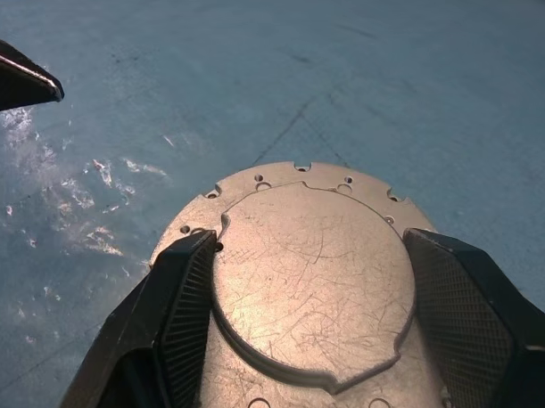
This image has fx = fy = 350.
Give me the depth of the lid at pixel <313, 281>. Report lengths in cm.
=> 9.4
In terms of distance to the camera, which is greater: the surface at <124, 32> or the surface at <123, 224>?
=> surface at <124, 32>
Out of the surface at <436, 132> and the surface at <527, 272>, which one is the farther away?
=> surface at <436, 132>
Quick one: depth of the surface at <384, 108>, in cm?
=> 21.4
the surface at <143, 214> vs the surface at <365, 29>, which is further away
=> surface at <365, 29>
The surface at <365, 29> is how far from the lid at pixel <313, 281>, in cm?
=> 24.0
